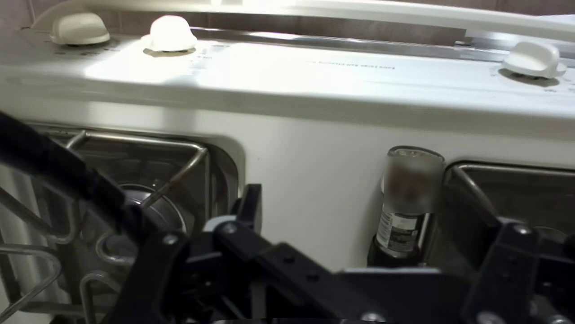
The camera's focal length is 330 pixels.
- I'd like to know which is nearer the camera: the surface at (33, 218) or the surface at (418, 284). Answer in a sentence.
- Out of the surface at (33, 218) and the surface at (418, 284), closest to the camera is the surface at (418, 284).
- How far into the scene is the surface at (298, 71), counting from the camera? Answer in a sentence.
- Measured from the camera, the surface at (298, 71) is 11.8 inches away.
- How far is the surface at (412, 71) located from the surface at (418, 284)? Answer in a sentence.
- The vector from the surface at (412, 71) to the surface at (418, 284) has a length of 10.4 inches.
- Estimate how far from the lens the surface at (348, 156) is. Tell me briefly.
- The camera depth at the surface at (348, 156) is 11.2 inches.
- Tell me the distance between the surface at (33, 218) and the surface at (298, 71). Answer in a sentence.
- A string stretched from the surface at (33, 218) to the surface at (298, 71) would measure 11.4 inches.
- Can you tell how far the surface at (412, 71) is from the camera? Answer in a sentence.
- From where the picture was taken, the surface at (412, 71) is about 12.2 inches away.
